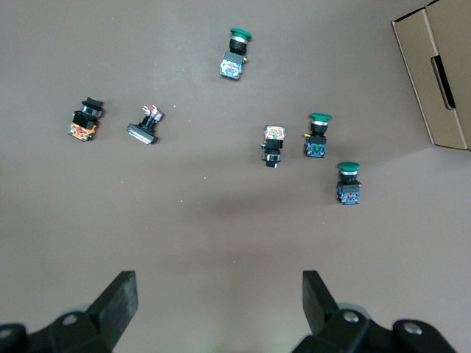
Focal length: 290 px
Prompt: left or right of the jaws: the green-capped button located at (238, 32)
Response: Right

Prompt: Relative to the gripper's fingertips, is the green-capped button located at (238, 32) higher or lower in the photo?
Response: Higher

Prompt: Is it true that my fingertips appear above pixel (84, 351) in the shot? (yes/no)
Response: Yes

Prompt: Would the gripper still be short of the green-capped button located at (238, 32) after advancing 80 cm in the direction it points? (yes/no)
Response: No

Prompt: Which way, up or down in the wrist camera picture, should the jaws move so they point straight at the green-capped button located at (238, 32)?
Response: Up

